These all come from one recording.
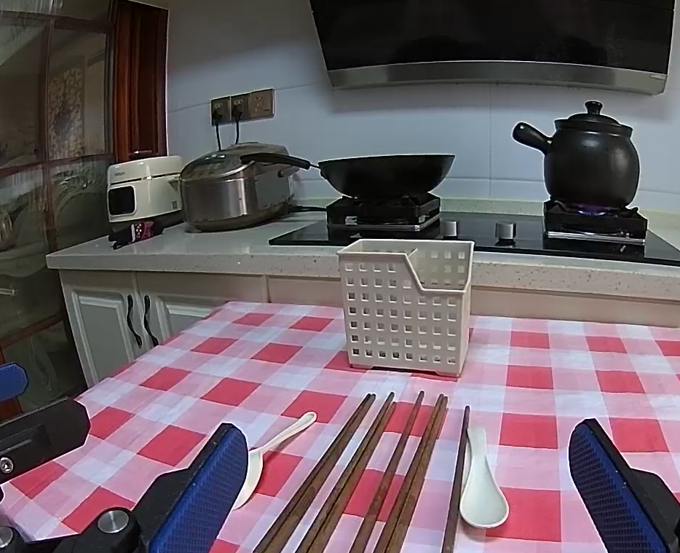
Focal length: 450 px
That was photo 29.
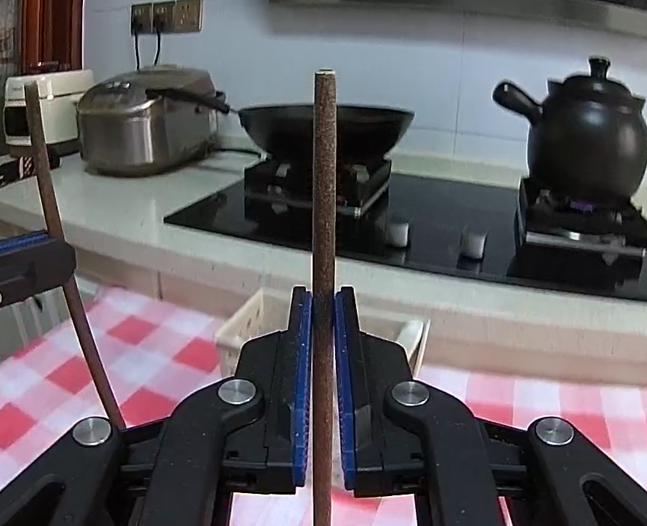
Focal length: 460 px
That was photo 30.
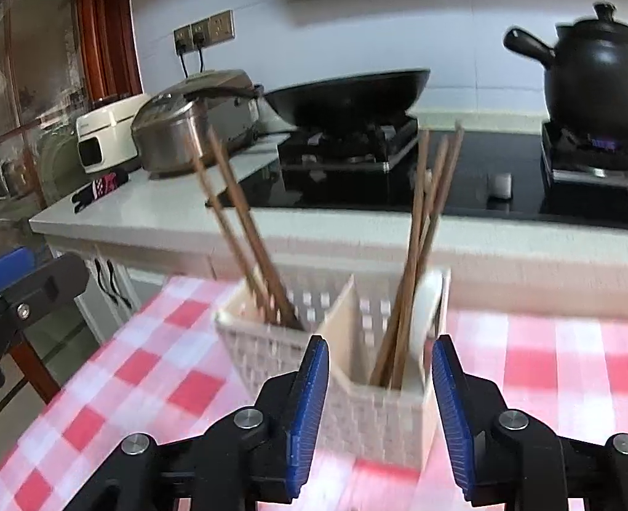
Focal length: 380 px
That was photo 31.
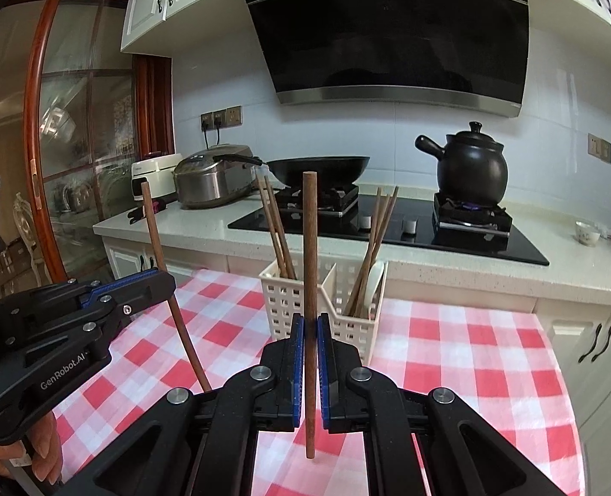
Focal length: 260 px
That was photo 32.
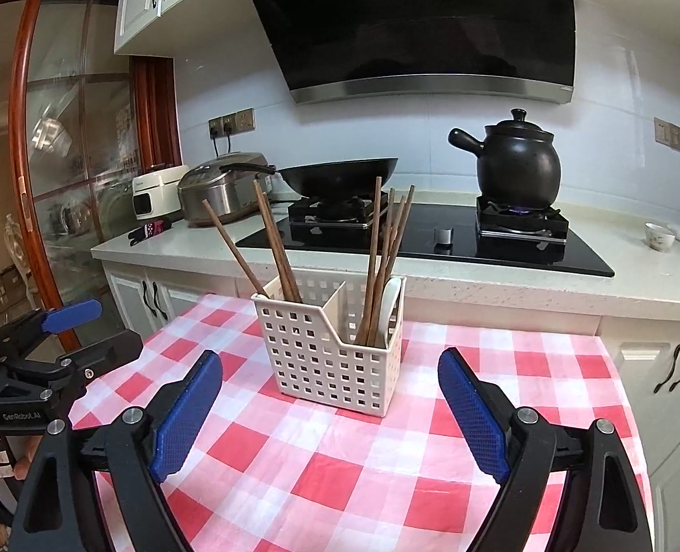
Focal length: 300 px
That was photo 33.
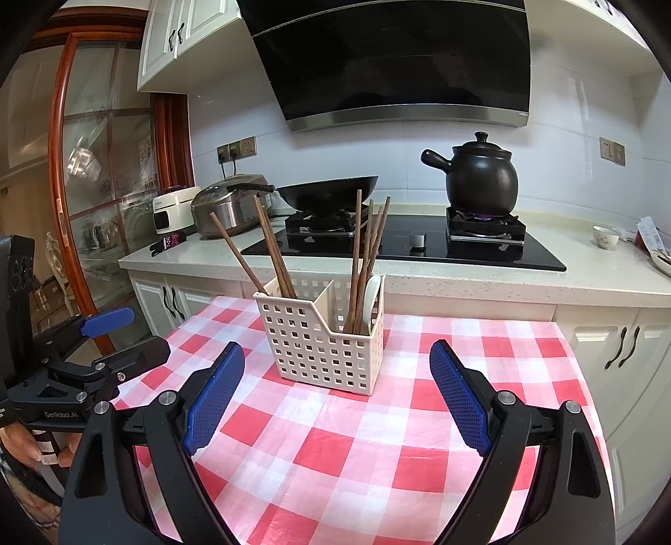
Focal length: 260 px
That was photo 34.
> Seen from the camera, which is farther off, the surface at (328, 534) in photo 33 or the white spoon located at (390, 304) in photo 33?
The white spoon located at (390, 304) in photo 33.
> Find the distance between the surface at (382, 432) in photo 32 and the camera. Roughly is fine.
5 cm.
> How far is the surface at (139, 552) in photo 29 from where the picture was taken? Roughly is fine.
7 cm.
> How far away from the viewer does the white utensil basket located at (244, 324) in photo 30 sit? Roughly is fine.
38 cm.
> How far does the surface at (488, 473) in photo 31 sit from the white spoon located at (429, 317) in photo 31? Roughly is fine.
18 cm.
